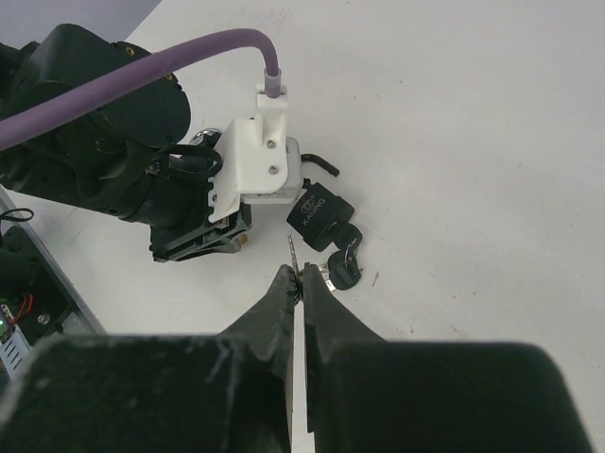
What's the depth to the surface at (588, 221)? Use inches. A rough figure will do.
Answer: 12
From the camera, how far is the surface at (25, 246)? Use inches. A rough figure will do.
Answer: 20
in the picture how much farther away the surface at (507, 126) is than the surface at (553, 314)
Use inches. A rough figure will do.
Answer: 3
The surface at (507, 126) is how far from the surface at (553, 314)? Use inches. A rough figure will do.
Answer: 7
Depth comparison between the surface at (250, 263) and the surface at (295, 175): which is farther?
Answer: surface at (250, 263)
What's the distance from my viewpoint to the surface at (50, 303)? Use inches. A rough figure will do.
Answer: 18
